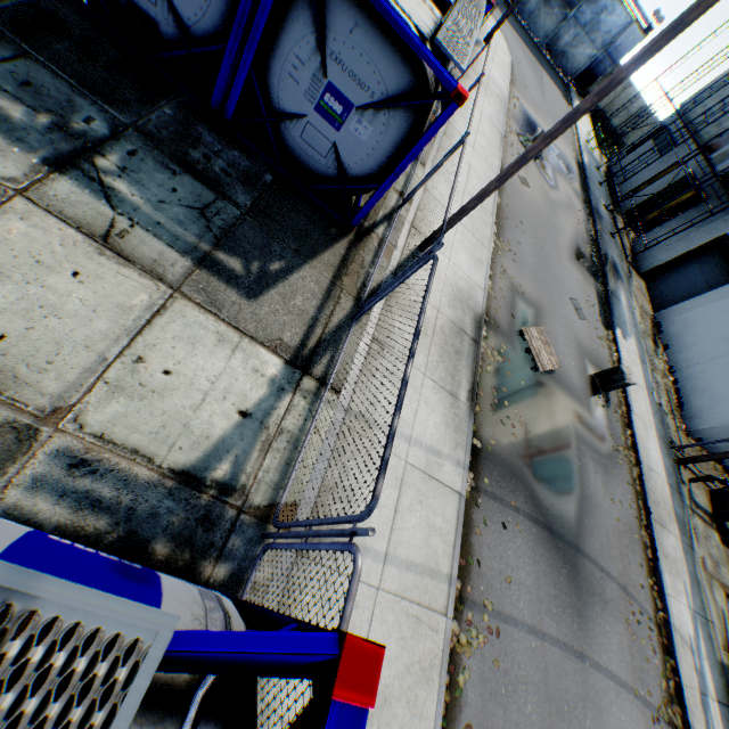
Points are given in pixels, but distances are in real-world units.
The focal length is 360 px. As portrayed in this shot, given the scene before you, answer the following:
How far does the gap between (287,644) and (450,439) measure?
18.8ft

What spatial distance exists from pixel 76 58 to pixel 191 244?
10.3 feet

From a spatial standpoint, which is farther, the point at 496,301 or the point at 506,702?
the point at 496,301

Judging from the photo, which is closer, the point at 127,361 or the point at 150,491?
the point at 150,491

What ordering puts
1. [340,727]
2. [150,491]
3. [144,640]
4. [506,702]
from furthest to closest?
[506,702]
[150,491]
[340,727]
[144,640]

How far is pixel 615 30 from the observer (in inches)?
1211

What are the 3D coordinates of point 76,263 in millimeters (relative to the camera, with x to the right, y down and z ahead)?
(-3372, -1182, 4273)

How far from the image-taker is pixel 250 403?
488 centimetres

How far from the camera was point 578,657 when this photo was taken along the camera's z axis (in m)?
7.04

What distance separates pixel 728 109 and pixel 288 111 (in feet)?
104

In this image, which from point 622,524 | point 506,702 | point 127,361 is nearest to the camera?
point 127,361

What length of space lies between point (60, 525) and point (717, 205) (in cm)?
2750

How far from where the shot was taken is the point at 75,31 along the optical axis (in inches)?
213

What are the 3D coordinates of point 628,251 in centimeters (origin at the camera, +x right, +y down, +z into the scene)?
(1606, -690, 2220)

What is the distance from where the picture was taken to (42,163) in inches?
175

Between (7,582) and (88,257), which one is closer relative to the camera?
(7,582)

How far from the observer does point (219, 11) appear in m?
5.32

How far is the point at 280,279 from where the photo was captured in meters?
5.94

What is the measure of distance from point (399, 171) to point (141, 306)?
459 cm

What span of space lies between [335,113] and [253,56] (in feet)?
4.66

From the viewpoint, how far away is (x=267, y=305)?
560 cm

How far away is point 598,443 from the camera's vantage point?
10.9m

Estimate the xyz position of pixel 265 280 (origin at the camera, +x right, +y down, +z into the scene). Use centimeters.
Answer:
(-156, -132, 576)
